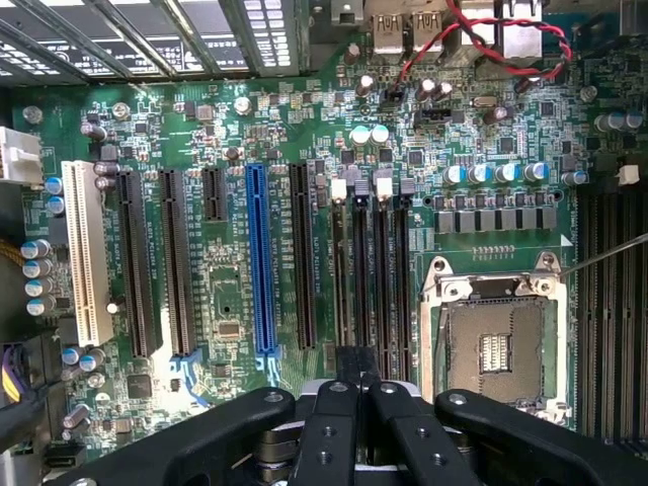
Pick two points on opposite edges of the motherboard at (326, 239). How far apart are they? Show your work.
Real size ~ 26.7 cm
Endpoints: (47, 257), (576, 223)
Apparent size = sqrt((576 - 47)**2 + (257 - 223)**2) = 530 px
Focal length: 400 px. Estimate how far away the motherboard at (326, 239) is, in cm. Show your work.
Depth = focal length * real size / apparent size = 400 * 26.7 / 530 = 20.2 cm
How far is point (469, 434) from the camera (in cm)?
9.8
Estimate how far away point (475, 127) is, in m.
0.20
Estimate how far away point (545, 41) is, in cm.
19.2
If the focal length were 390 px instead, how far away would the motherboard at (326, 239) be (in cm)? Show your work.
Depth = focal length * real size / apparent size = 390 * 26.7 / 530 = 19.6 cm
